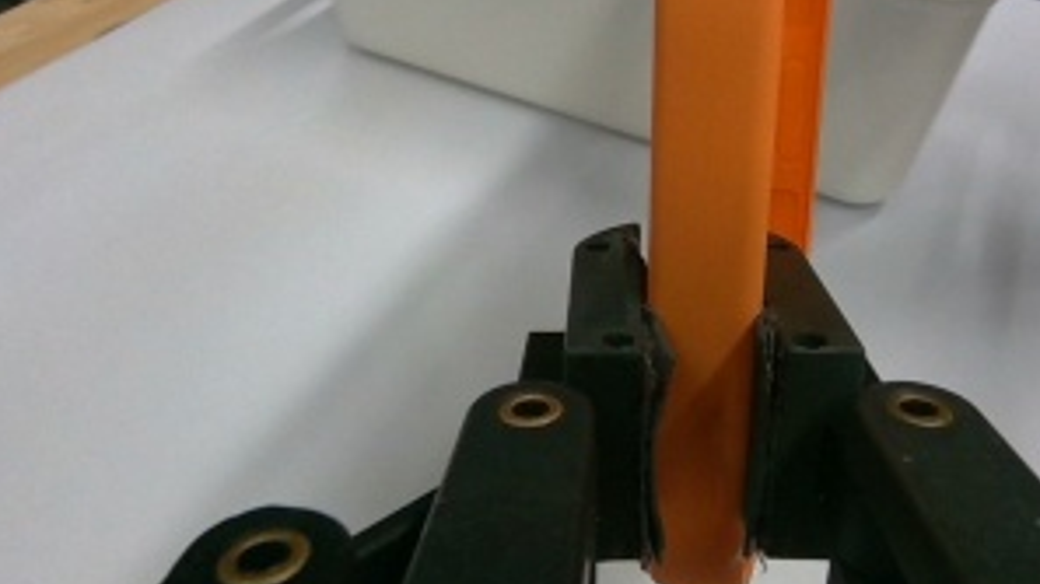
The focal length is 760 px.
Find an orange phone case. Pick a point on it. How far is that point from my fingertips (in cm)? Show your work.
Where the fingertips would meet: at (674, 317), depth ≈ 11.4 cm
Orange phone case: at (730, 180), depth ≈ 8.2 cm
Forward = object depth - fingertip depth = 8.2 - 11.4 = -3.2 cm
Right of the fingertips ≈ 0.3 cm
Down from the fingertips ≈ -1.7 cm
Straight-line distance = √(forward² + right² + down²) = √((-3.2)² + 0.3² + (-1.7)²) = 3.6 cm
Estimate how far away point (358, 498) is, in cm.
21.3
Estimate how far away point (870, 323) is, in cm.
26.4
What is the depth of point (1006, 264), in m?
0.287
